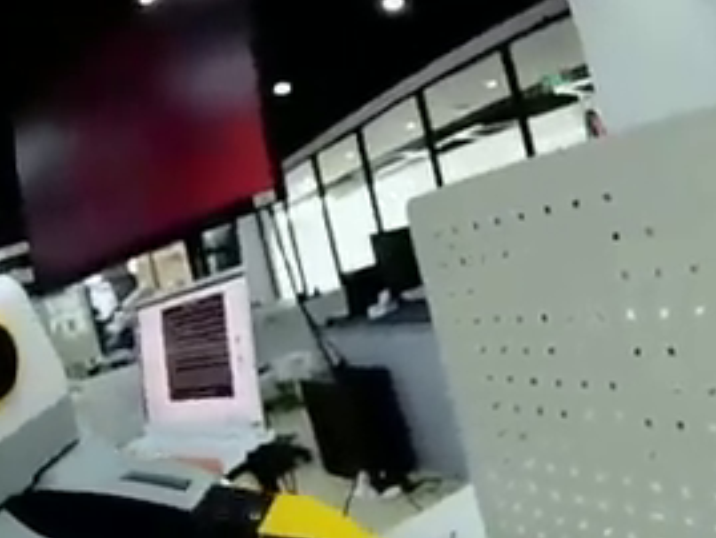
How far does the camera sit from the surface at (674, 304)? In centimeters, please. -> approximately 30 centimeters
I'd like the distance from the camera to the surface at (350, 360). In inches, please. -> approximately 116 inches
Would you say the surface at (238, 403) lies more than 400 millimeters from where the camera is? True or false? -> true
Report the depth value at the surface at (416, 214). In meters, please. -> approximately 0.50 meters
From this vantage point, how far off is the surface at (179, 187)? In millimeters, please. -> approximately 717 millimeters
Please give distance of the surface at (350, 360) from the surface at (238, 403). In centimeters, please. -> approximately 216 centimeters
